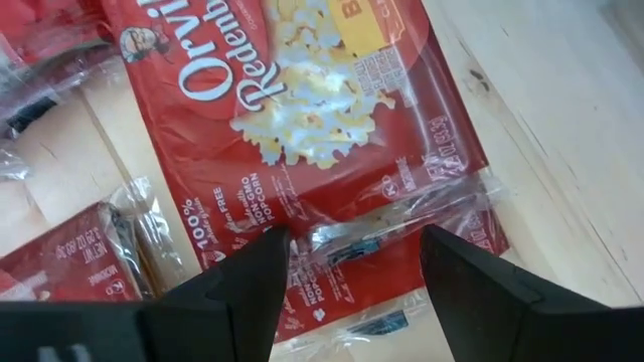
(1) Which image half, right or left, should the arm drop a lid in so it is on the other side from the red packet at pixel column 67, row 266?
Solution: right
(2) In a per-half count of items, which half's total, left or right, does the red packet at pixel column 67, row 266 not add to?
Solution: right
